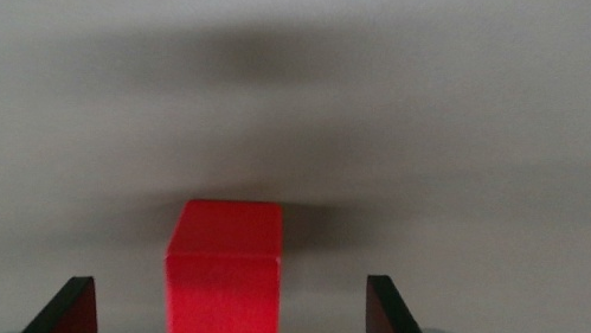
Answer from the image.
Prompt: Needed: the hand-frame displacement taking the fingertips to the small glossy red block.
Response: 5 millimeters to the left / 1 millimeter up / 31 millimeters forward

